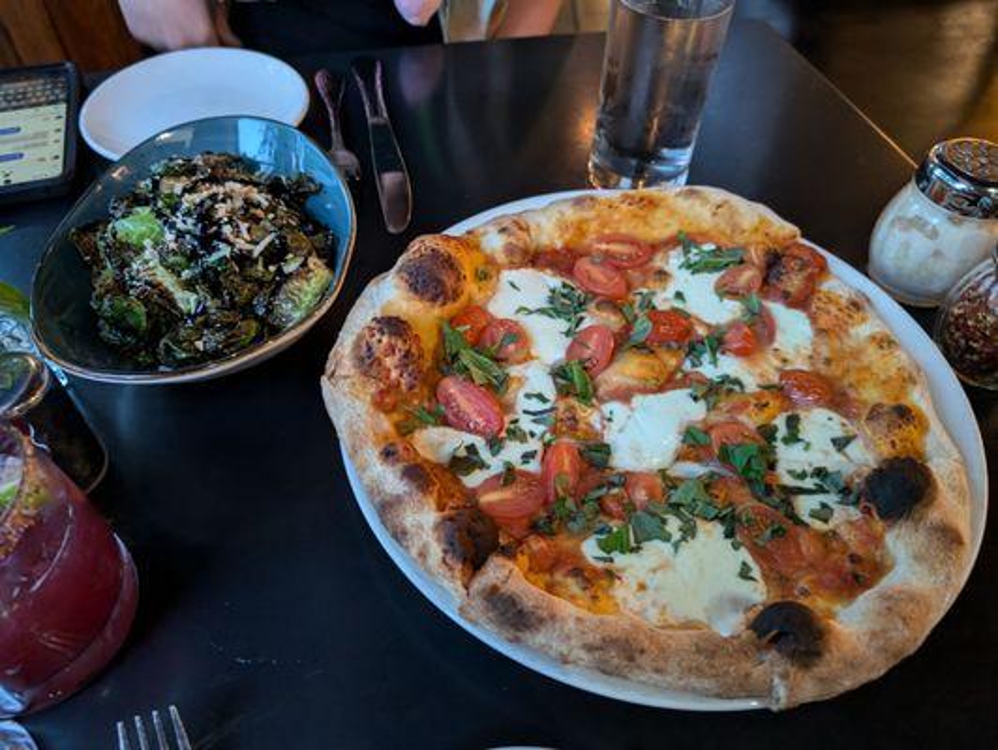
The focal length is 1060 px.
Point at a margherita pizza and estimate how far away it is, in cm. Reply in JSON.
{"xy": [655, 447], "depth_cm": 50.0}
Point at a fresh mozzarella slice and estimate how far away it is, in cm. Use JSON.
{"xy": [685, 578], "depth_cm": 45.2}
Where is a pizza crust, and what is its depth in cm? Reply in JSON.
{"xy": [619, 632], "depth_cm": 42.4}
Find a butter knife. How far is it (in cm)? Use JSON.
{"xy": [383, 149], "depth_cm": 67.6}
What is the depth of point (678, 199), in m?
0.593
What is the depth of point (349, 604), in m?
0.477
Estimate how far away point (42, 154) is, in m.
0.675
